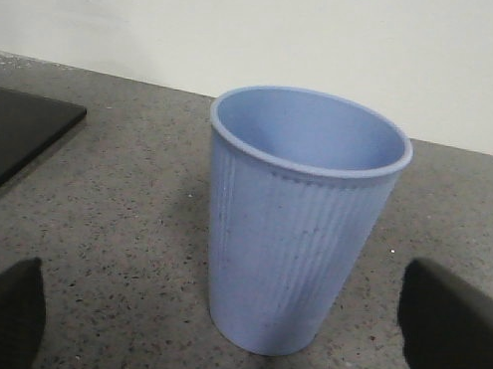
The pale blue ribbed cup is approximately 6.5 cm in width.
At full length, the pale blue ribbed cup measures close to 11.6 cm.
